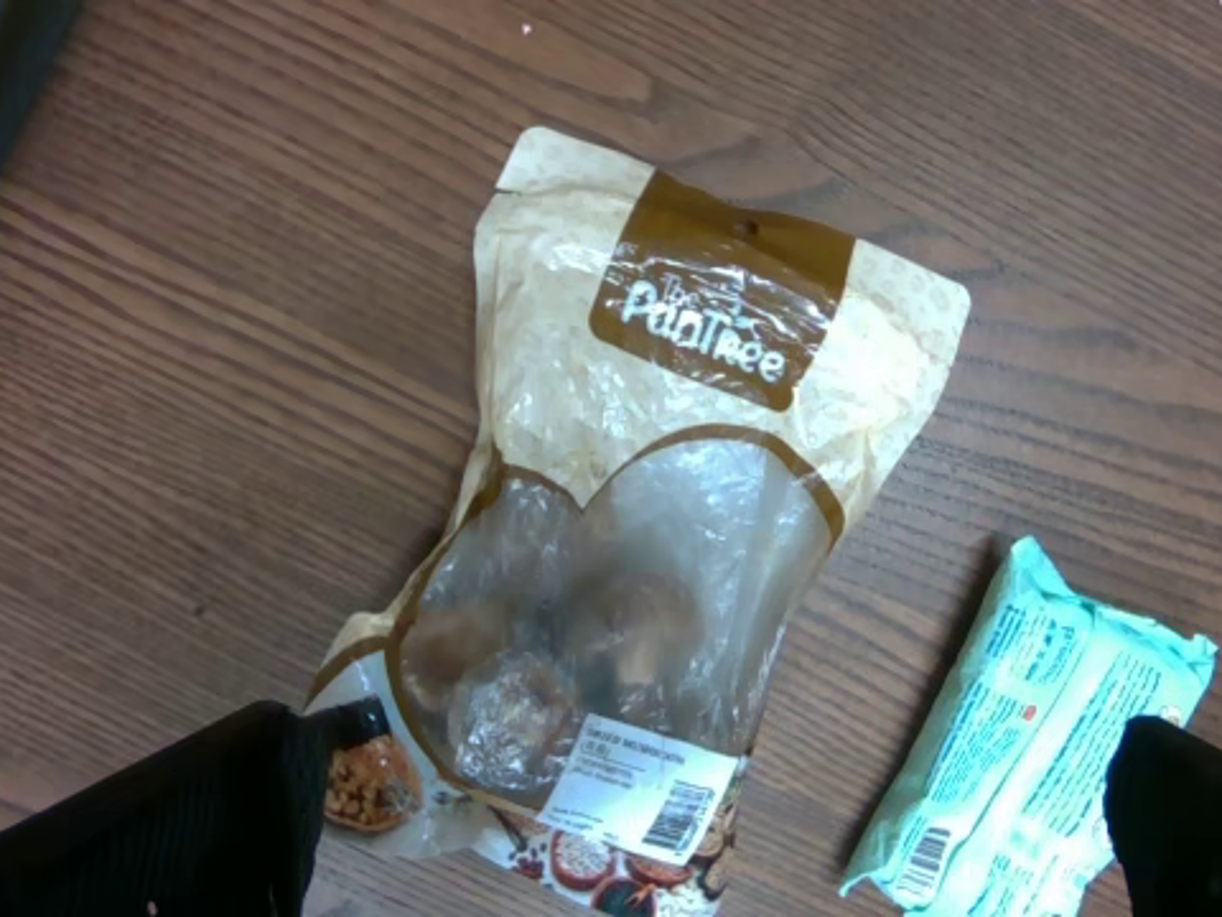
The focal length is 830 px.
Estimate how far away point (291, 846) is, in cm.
9.4
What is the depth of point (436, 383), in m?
0.266
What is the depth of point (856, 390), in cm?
26.3
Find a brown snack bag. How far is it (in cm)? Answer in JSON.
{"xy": [719, 345], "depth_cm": 25.3}
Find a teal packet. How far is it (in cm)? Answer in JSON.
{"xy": [986, 844], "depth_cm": 26.4}
